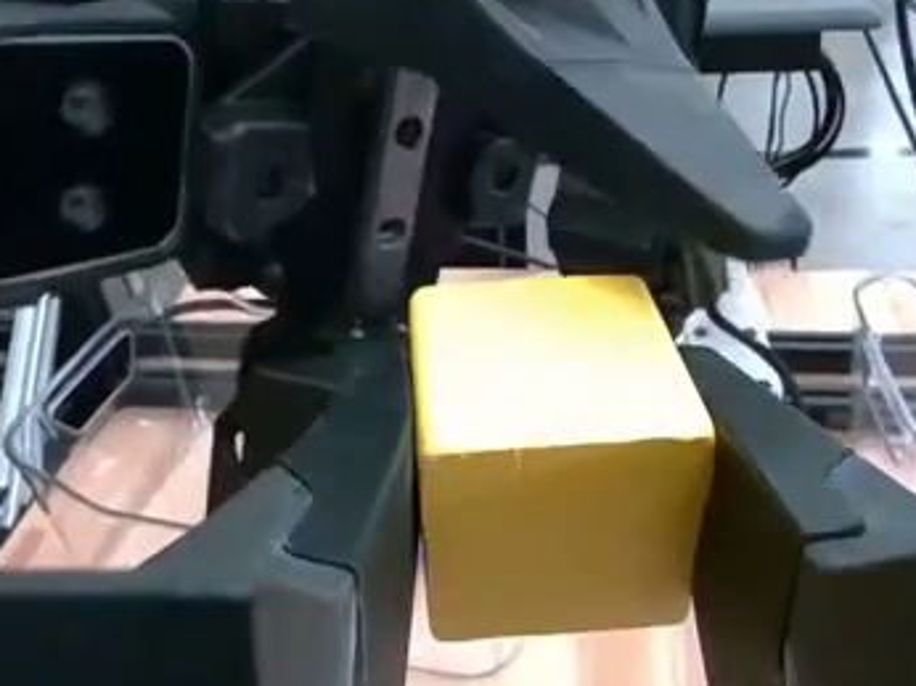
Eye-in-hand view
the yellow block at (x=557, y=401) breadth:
2.8cm
